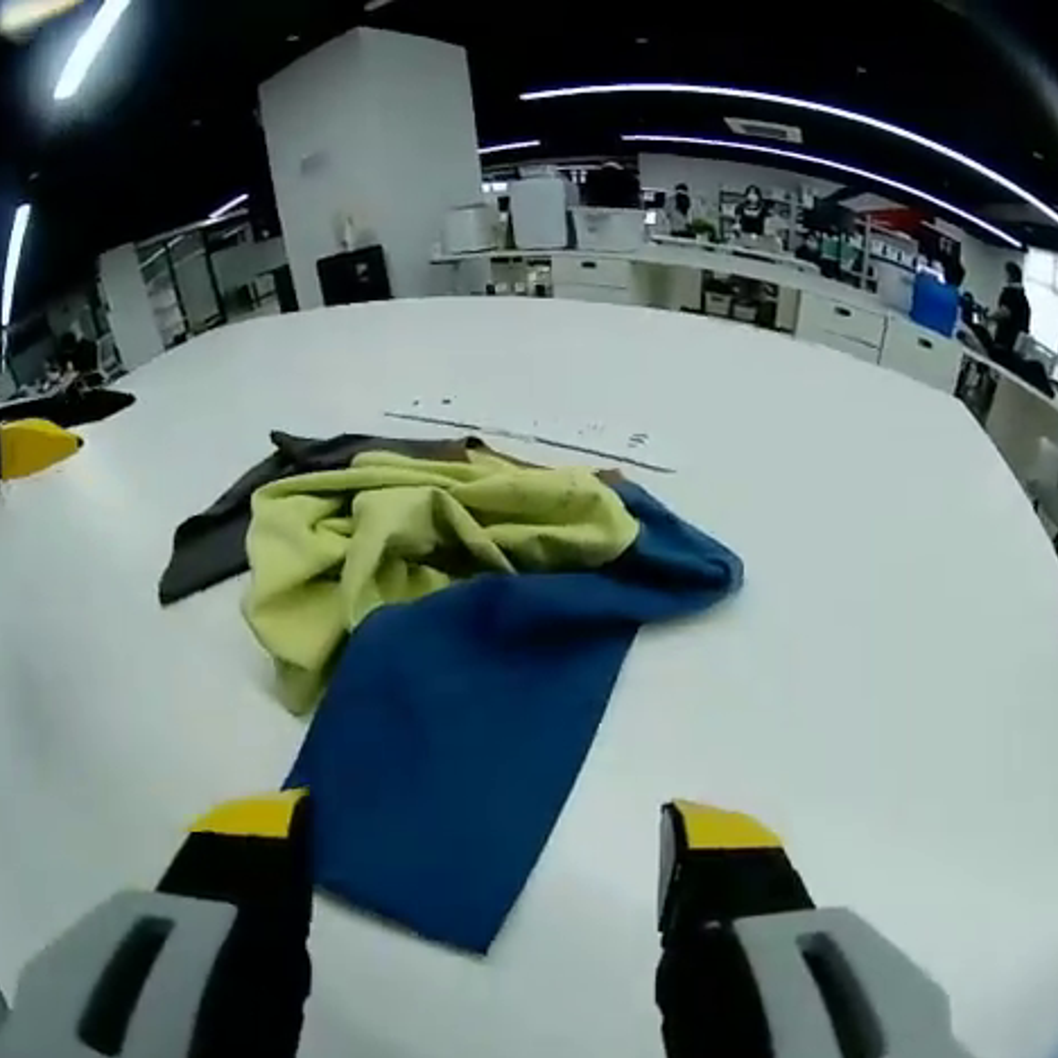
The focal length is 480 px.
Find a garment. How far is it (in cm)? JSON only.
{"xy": [462, 710], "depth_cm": 19.0}
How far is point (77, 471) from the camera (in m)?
0.578
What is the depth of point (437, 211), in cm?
222.0
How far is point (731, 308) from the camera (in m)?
3.350
